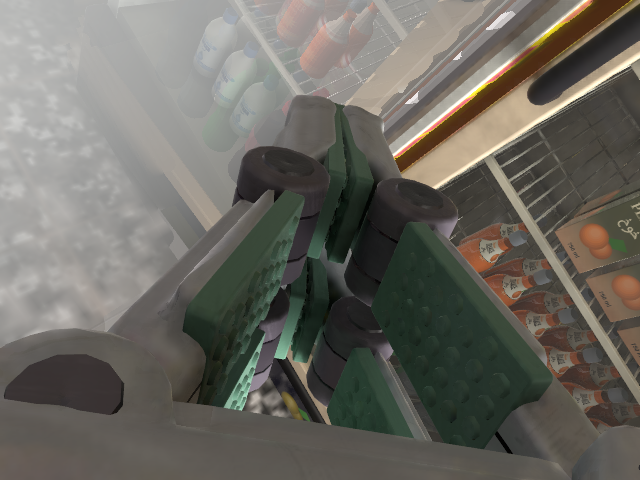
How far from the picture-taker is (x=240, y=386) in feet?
0.274

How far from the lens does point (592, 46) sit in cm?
45.2

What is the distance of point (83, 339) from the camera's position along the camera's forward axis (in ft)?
0.138

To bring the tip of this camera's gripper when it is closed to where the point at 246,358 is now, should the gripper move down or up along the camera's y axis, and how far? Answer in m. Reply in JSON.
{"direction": "down", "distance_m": 0.028}

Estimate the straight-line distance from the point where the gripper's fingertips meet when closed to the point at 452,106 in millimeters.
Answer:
548

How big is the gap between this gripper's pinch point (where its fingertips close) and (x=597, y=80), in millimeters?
507

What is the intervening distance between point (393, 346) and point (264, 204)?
0.033 meters

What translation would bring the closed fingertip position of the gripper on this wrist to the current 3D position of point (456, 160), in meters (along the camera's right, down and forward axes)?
(0.189, -0.102, 0.544)

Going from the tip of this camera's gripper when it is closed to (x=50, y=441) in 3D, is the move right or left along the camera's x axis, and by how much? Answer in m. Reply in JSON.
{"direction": "left", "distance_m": 0.016}

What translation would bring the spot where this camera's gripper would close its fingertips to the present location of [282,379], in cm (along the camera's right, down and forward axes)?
(-10.0, 38.5, 119.4)

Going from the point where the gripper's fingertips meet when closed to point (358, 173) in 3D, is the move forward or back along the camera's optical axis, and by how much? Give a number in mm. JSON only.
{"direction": "back", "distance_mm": 36}

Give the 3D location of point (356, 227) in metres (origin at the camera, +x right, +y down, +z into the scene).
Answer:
(0.007, -0.002, 0.097)

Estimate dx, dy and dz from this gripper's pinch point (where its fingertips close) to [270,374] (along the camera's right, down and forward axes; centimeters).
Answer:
(-13.7, 38.3, 123.8)

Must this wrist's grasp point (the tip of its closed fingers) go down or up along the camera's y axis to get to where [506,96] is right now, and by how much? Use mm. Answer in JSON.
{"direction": "up", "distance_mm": 165}

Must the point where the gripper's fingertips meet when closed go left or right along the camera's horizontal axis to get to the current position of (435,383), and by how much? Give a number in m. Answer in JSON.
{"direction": "right", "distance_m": 0.018}

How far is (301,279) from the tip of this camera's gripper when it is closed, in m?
0.024

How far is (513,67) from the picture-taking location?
23.66 inches

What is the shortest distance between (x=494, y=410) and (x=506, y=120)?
23.63 inches

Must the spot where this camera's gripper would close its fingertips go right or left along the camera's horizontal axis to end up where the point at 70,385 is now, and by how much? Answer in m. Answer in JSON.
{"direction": "left", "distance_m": 0.018}

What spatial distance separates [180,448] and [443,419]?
4.7cm
